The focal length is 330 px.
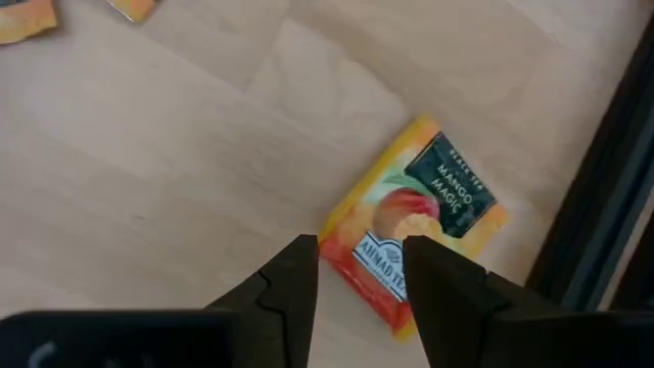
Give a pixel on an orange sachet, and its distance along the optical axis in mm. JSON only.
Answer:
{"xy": [415, 222], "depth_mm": 130}

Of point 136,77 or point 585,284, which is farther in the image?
point 585,284

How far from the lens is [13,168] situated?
0.108 metres

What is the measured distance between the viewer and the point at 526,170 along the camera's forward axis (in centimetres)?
14.2

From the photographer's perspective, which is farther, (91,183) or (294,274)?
(91,183)

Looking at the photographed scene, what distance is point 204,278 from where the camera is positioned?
0.121 metres

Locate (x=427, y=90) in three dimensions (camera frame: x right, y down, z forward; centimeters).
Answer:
(4.0, -3.8, 13.2)

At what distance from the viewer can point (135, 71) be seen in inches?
4.44

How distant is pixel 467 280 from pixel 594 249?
4.14 inches

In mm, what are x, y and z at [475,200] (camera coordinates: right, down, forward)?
(61, 6, 137)

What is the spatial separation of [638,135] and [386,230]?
120mm

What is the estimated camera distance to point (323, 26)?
123 millimetres

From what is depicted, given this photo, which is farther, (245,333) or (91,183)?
(91,183)

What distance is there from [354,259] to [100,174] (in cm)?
9.5

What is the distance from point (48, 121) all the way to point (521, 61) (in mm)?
180

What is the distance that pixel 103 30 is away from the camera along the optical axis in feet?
0.362

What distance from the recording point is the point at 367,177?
0.129 meters

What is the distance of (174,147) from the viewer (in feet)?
0.383
